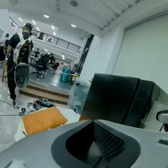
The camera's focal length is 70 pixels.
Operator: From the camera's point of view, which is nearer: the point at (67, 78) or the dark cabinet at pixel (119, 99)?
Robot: dark cabinet at pixel (119, 99)
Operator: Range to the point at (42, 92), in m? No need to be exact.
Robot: 2.1
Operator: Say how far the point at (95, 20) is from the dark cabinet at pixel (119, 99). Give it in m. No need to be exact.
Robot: 2.9
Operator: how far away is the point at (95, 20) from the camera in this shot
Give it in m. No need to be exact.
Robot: 2.0
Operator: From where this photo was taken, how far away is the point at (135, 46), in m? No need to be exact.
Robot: 1.2
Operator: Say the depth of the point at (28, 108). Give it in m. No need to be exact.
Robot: 1.3
